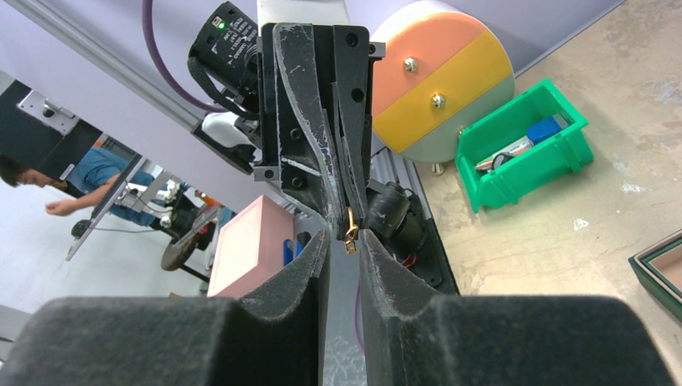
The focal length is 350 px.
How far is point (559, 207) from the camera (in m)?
0.47
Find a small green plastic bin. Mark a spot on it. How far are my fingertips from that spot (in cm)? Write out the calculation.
Where the fingertips would meet: pixel (343, 234), depth ≈ 15.0 cm
Small green plastic bin: pixel (557, 157), depth ≈ 45.4 cm
Ahead = object depth - fingertip depth = 45.4 - 15.0 = 30.4 cm
Right of the fingertips ≈ 27.7 cm
Down from the fingertips ≈ -7.0 cm
Total distance = √(ahead² + right² + down²) = √(30.4² + 27.7² + (-7.0)²) = 41.7 cm
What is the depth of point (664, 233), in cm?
37.0
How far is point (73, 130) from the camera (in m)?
1.03
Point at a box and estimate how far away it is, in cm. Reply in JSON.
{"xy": [657, 261], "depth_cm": 31.8}
